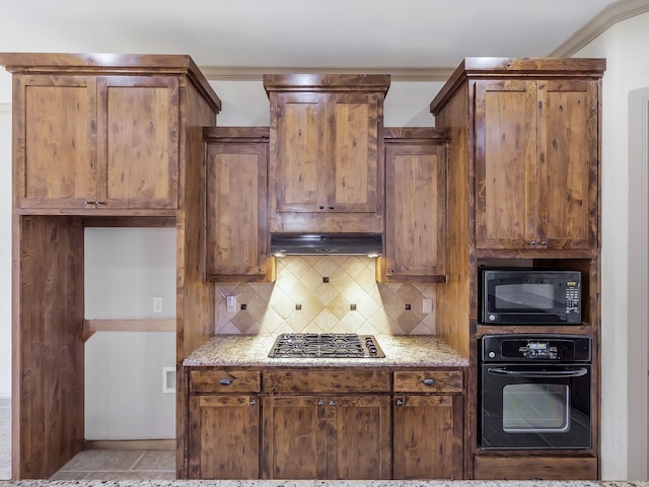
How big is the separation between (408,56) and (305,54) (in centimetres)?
71

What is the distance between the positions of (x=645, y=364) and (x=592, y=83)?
156 centimetres

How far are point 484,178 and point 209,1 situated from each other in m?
1.80

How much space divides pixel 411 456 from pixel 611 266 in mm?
1539

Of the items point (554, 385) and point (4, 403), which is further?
point (4, 403)

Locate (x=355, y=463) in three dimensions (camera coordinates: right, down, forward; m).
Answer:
(0.17, 1.24, 2.36)

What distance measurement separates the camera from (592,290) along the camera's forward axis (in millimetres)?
2359

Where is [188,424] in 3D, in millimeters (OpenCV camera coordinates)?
(-774, 1028, 2375)

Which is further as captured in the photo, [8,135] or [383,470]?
[8,135]

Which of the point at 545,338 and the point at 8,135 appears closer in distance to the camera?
the point at 545,338

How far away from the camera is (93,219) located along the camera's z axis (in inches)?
118

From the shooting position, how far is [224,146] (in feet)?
9.02

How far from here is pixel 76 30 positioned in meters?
2.64

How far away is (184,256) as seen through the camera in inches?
93.4

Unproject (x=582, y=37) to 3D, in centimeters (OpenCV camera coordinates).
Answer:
(158, -127, 257)

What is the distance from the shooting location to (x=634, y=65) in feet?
7.50

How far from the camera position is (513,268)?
2.45 m

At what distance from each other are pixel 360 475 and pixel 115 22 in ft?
9.92

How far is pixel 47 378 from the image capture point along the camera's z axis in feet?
8.45

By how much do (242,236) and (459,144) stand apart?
1.48 metres

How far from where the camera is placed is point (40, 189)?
2354mm
